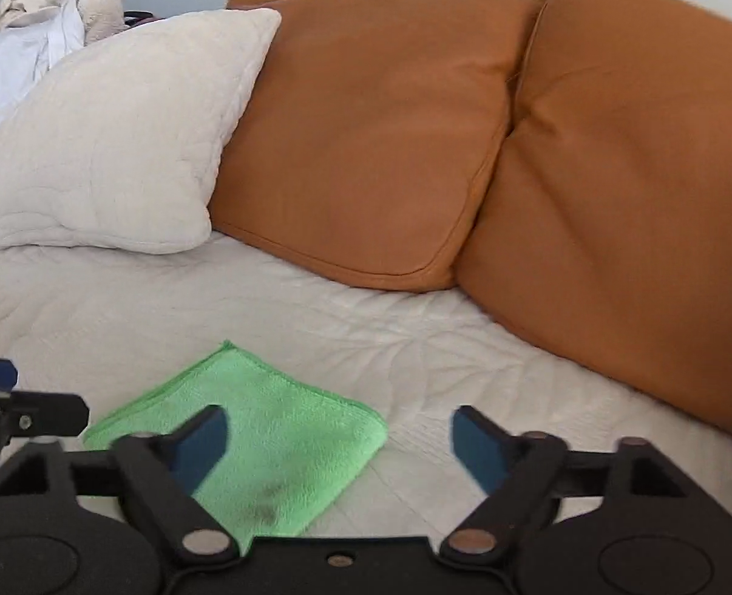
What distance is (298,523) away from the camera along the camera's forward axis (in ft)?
0.63

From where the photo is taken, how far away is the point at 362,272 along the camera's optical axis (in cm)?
40.7

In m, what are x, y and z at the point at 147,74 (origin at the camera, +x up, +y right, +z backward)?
(0.245, -0.235, -0.408)

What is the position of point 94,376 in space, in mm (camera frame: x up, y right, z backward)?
(-54, -186, -268)

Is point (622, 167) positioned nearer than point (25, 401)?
No

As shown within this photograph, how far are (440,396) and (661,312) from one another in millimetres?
191

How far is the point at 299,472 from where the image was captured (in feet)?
0.73

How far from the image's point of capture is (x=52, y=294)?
347 millimetres

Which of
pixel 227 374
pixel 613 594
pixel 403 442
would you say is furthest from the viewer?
pixel 227 374

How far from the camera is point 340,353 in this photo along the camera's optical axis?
329 mm

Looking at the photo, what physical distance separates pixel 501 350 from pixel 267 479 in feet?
0.69

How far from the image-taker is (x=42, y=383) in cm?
25.4

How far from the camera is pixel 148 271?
1.310 feet

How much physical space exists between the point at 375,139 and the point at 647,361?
1.047 ft

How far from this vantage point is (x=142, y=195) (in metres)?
0.37

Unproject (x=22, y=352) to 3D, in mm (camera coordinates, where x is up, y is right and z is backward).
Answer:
(-42, -268, -278)

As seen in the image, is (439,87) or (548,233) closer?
(548,233)

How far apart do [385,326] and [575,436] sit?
0.560 feet

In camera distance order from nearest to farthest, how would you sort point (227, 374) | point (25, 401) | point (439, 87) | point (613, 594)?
point (613, 594), point (25, 401), point (227, 374), point (439, 87)

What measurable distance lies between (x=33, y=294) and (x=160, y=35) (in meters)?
0.34

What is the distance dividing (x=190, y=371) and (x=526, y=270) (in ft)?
0.91

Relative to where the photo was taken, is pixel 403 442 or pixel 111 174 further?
pixel 111 174

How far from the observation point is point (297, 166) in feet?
1.49
